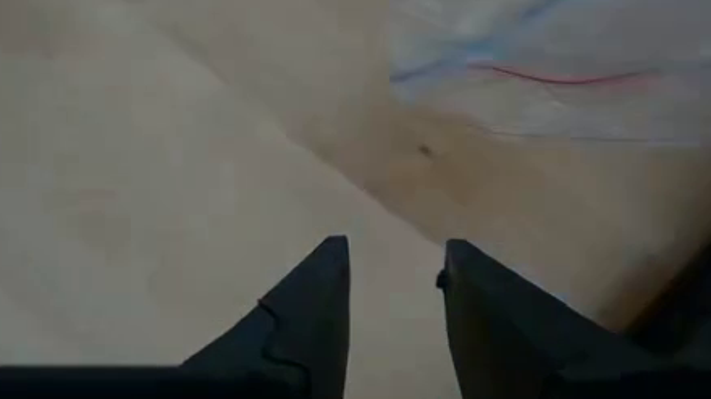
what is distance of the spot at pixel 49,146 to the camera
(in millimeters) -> The z-distance from the camera to the spot at pixel 49,146 is 198 mm.
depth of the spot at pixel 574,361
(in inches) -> From the lens, the spot at pixel 574,361 is about 2.4 in away.
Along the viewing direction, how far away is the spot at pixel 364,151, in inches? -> Seen from the camera, the spot at pixel 364,151 lies at a depth of 7.2 in.
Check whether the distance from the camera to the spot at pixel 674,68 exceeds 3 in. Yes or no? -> yes
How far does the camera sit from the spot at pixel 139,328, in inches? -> The camera sees the spot at pixel 139,328 at a depth of 8.2 in.
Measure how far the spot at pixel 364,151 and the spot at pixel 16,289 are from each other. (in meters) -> The real-world distance between the spot at pixel 364,151 and the spot at pixel 16,289 is approximately 0.154 m.
